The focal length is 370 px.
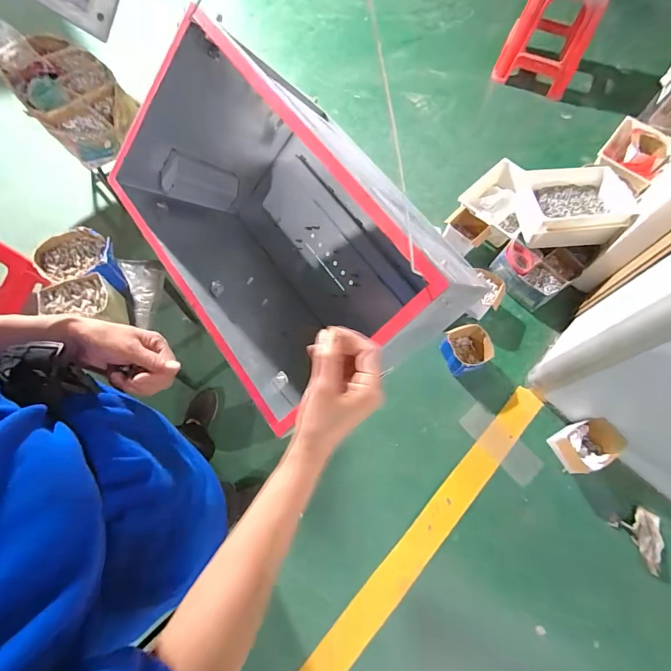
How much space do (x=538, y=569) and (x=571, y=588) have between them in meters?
0.096

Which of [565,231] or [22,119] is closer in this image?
[565,231]

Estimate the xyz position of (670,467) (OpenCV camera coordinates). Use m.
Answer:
(1.071, 0.423, 1.195)

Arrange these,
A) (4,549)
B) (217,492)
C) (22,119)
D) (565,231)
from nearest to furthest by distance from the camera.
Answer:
1. (4,549)
2. (217,492)
3. (565,231)
4. (22,119)

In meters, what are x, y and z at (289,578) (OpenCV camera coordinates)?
(-0.142, 0.748, 1.151)

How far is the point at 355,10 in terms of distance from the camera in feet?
7.191

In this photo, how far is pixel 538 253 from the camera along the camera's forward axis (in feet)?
4.843

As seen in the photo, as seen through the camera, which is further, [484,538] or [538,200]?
[538,200]

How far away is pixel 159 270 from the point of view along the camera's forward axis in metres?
1.013

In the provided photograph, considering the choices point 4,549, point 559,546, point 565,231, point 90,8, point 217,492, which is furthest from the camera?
point 565,231

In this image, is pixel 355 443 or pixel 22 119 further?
pixel 22 119

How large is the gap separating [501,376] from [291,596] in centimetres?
102.3

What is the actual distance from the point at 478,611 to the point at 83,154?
1.921 meters

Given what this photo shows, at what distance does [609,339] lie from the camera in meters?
1.017

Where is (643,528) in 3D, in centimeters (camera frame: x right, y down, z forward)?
(99.4, 62.3, 120.5)

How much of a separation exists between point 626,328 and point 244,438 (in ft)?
3.895

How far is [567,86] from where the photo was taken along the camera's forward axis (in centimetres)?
205.7

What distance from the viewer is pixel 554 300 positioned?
161.1cm

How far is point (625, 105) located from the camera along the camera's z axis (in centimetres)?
204.8

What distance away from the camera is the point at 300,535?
122.7 cm

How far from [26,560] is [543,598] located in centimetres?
143.0

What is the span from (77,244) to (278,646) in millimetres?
1180

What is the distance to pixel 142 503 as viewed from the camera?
0.335 meters
